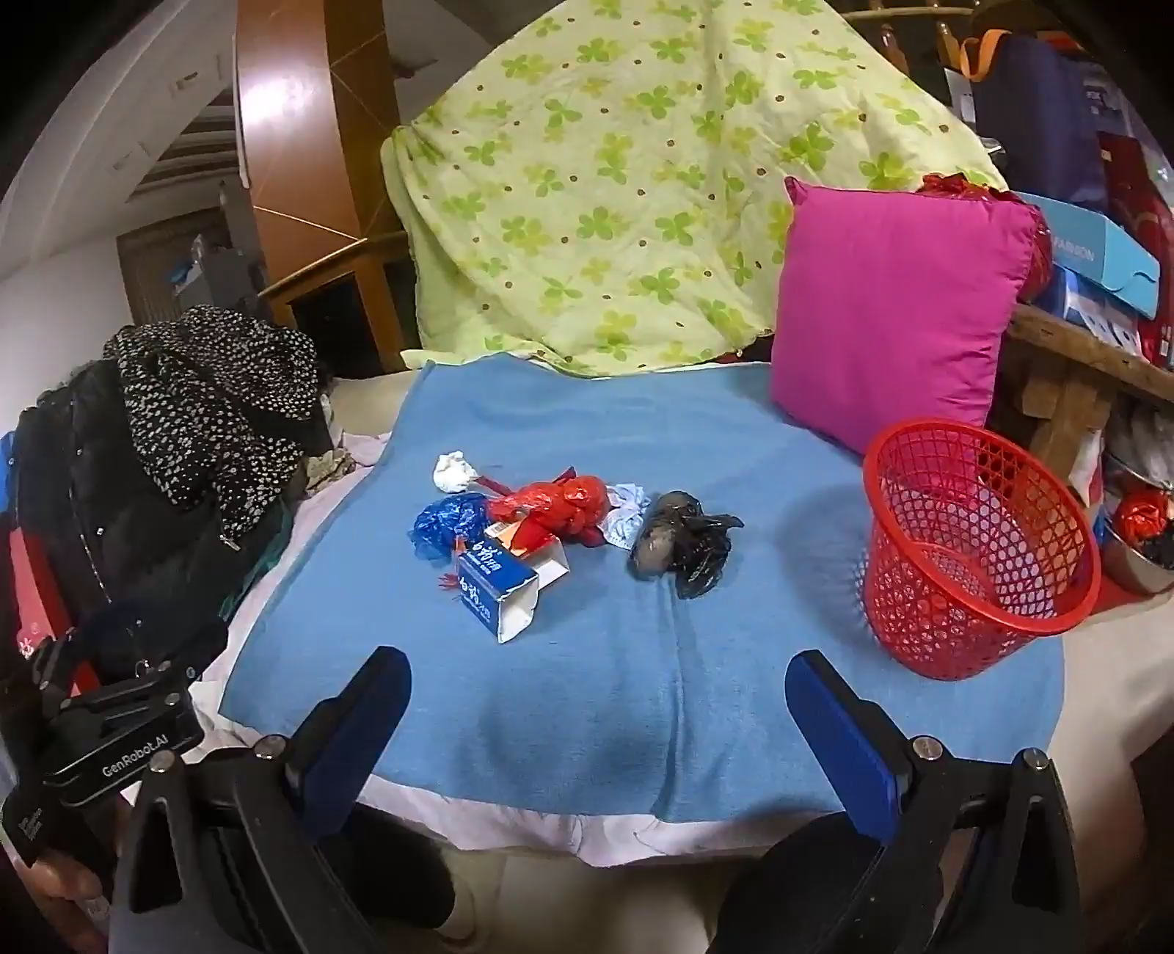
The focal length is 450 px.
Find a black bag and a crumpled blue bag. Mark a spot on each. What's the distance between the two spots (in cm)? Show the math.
Black bag: pixel (683, 544), depth ≈ 39.9 cm
Crumpled blue bag: pixel (448, 523), depth ≈ 50.4 cm
Offset across the image ≈ 24.8 cm
Depth offset = 50.4 − 39.9 = 10.5 cm
Total distance = √(offset across the image² + depth offset²) = √(24.8² + 10.5²) = 26.9 cm
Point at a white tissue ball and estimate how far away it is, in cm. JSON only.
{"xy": [453, 470], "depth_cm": 62.0}
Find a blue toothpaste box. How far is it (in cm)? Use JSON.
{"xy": [497, 580], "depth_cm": 39.5}
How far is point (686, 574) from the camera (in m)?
0.408
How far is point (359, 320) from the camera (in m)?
1.021
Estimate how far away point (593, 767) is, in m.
0.311
